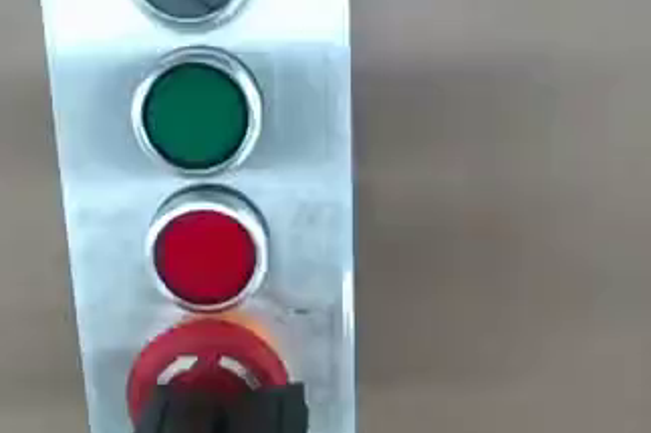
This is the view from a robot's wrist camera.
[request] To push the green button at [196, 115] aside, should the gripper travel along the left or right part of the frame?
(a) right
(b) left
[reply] b
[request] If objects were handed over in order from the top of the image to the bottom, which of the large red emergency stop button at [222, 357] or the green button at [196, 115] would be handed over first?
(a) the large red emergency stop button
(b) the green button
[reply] b
